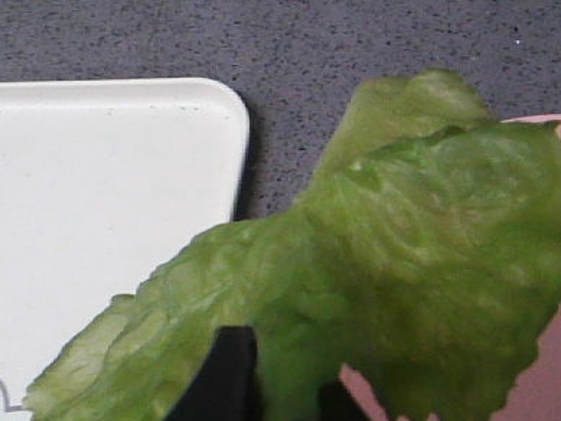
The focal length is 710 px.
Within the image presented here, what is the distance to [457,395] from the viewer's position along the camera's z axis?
121mm

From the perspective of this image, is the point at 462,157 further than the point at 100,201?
No

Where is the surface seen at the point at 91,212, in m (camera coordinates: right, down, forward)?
(-0.093, 0.001, 0.349)

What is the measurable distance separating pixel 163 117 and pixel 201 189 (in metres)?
0.051

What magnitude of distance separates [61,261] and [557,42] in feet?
0.842

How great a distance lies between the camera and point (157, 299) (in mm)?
155

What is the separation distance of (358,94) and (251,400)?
8.5 centimetres

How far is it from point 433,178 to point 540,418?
0.169 m

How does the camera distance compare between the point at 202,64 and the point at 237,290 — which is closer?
the point at 237,290

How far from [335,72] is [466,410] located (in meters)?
0.262

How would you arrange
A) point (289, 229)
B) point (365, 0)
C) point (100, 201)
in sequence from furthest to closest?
1. point (365, 0)
2. point (100, 201)
3. point (289, 229)

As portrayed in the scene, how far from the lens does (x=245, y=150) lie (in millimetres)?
337

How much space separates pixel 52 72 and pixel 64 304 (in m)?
0.150

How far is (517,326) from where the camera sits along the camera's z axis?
4.81 inches

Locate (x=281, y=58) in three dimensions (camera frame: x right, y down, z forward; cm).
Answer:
(0.1, -8.0, 37.5)

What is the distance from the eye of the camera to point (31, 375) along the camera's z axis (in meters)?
0.316

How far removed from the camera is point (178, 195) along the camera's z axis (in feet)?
1.120

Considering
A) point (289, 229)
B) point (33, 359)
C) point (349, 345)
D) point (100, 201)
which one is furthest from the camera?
point (100, 201)

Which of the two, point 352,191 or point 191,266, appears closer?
point 352,191

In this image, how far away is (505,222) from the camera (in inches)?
4.88

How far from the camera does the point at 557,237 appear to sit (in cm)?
12.5

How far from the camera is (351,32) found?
14.70 inches

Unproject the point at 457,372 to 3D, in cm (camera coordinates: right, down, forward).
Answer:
(3.0, 2.7, 12.1)
